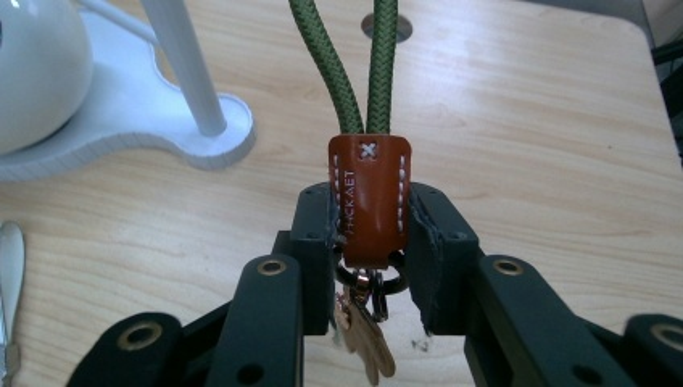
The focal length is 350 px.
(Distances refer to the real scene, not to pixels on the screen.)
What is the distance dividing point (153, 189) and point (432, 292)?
22.1cm

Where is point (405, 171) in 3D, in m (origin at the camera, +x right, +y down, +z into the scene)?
(0.016, -0.005, 0.089)

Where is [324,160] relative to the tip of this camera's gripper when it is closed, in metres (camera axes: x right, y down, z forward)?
(-0.021, -0.030, 0.143)

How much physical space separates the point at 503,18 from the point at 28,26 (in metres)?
0.375

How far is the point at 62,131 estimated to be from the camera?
24.1 centimetres

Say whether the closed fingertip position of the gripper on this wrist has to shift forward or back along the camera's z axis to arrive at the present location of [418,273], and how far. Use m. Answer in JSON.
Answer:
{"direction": "back", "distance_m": 0.029}

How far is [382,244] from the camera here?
0.287 ft

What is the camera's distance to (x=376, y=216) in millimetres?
87

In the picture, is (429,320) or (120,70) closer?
(429,320)

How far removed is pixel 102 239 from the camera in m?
0.220

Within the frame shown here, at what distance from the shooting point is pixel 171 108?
256 millimetres

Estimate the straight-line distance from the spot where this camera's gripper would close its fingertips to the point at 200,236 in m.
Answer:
0.150

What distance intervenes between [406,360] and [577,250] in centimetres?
13.7

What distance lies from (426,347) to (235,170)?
16.9 cm

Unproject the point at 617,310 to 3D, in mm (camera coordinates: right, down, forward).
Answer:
(170, 72, 213)

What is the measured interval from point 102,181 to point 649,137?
1.371 ft

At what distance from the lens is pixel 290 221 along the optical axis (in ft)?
0.759

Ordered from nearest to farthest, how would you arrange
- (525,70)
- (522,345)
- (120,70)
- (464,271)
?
(522,345) → (464,271) → (120,70) → (525,70)

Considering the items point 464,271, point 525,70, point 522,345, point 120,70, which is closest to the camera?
point 522,345

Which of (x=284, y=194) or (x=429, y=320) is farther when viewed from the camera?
(x=284, y=194)

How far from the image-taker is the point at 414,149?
0.264m

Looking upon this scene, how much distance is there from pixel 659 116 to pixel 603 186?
0.102 metres

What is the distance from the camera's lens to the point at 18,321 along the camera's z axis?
7.69 inches

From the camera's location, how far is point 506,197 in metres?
0.248

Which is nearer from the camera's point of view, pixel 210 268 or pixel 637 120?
pixel 210 268

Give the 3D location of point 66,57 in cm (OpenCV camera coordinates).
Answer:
(-16.1, -8.0, 20.4)

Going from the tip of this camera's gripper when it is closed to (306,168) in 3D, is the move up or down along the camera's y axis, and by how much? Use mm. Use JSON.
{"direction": "up", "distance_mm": 24}
